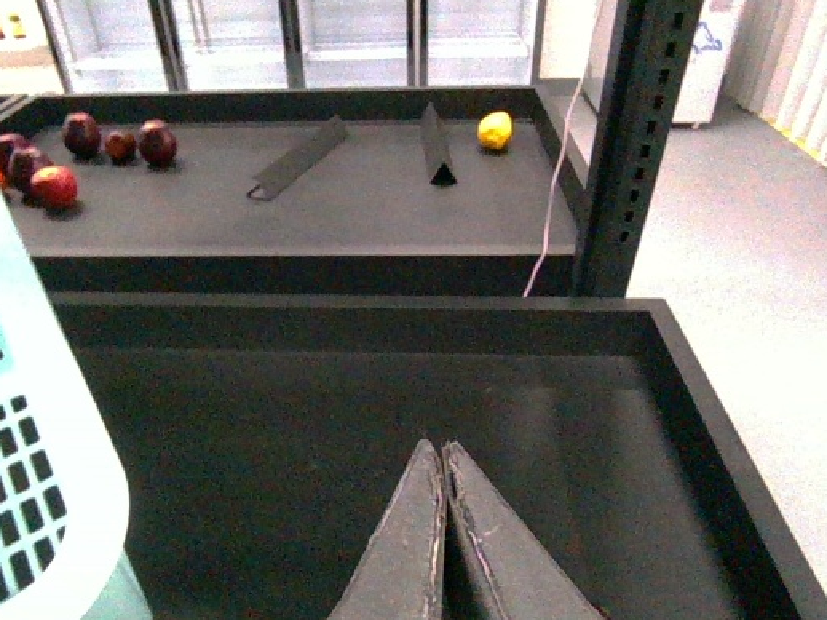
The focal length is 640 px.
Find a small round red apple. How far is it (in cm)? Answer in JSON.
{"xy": [55, 182], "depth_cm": 110.1}
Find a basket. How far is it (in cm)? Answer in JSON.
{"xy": [0, 486], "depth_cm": 36.5}
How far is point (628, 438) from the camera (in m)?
0.67
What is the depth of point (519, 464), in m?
0.65
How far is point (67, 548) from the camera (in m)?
0.18
